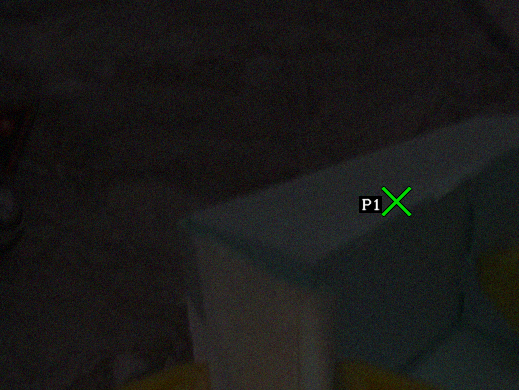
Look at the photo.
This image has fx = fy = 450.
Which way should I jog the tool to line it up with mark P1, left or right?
Right
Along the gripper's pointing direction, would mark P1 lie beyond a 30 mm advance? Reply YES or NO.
NO
